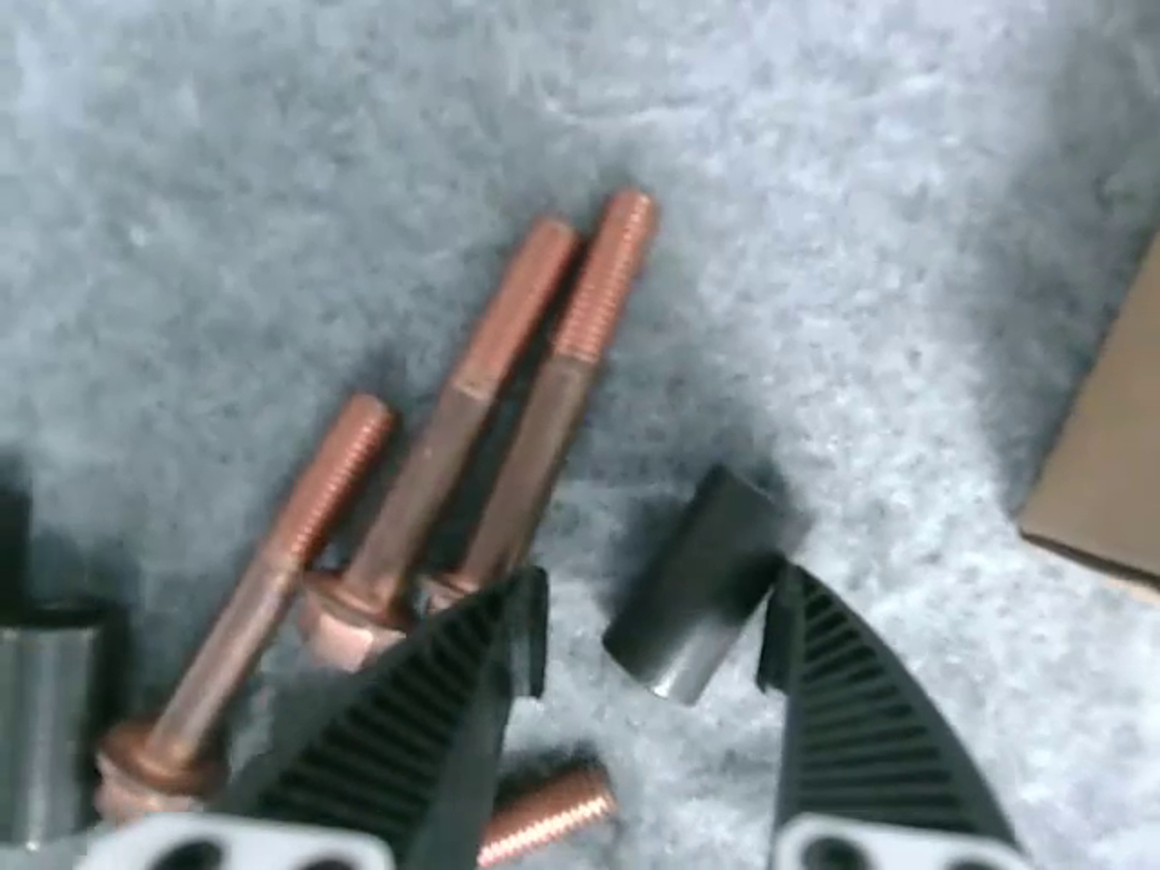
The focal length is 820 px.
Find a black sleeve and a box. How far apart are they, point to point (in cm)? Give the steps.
Black sleeve: pixel (705, 568), depth ≈ 12.5 cm
Box: pixel (1110, 455), depth ≈ 12.4 cm
Offset across the image ≈ 6.3 cm
Depth offset = 12.5 − 12.4 = 0.1 cm
Distance = √(offset across the image² + depth offset²) = √(6.3² + 0.1²) = 6.3 cm
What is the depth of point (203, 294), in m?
0.135
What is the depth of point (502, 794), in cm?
14.0
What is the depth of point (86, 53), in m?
0.132
